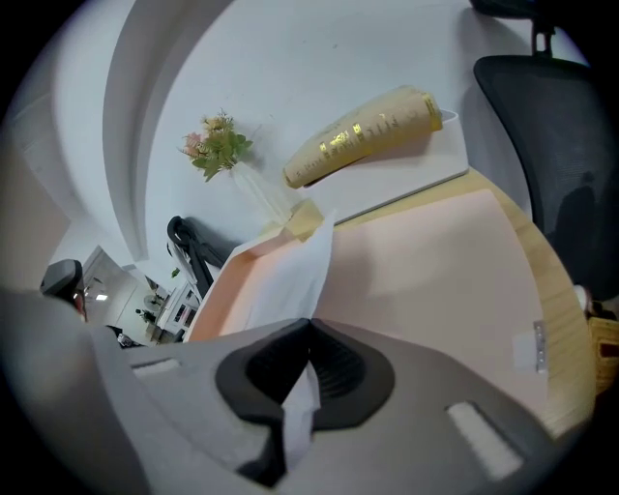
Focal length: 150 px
Operator: Give the depth of point x=258, y=128 relative to the camera. Tell me briefly.
Robot: Point x=258, y=128 sits about 32.0 centimeters away.
Operator: Let me know whether point x=248, y=131 is farther from the camera than 20 centimeters. Yes or no?
Robot: yes
Operator: Does point x=389, y=245 appear closer to the camera than point x=293, y=185 in this picture? Yes or no?
Robot: yes
Operator: How much distance separates the camera from point x=245, y=304? Tell me briefly.
Robot: I'd estimate 28.8 centimeters.
